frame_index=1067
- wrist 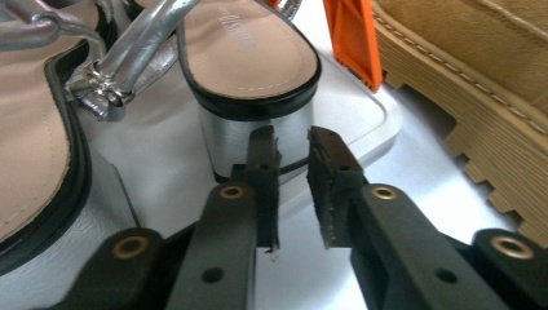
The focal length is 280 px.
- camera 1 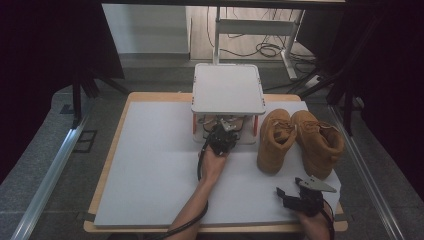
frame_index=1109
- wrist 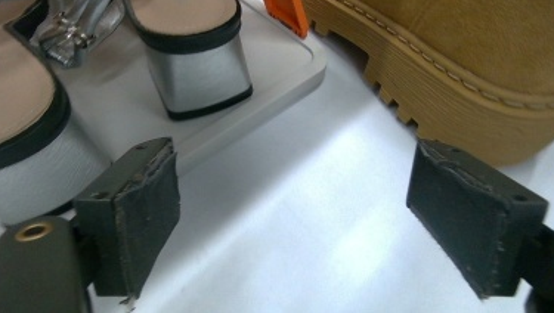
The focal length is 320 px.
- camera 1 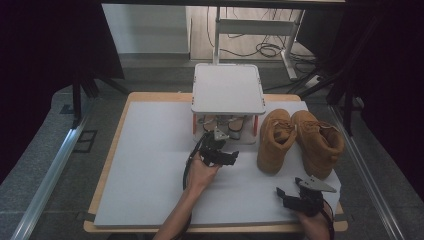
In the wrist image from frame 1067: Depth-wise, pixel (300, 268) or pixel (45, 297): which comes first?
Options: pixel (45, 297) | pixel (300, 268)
pixel (45, 297)
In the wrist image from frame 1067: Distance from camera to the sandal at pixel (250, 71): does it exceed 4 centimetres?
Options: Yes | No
Yes
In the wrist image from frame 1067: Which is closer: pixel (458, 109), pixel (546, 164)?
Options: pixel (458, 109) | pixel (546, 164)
pixel (546, 164)
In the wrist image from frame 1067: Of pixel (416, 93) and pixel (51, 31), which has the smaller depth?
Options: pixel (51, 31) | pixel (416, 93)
pixel (51, 31)
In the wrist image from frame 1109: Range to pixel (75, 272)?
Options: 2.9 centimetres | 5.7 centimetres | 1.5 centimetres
5.7 centimetres
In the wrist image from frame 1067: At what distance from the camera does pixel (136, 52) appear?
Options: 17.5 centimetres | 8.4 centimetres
8.4 centimetres
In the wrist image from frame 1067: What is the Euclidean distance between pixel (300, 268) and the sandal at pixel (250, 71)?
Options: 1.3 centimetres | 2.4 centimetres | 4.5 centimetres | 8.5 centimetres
8.5 centimetres
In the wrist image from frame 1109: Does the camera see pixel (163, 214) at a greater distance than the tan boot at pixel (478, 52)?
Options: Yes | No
No
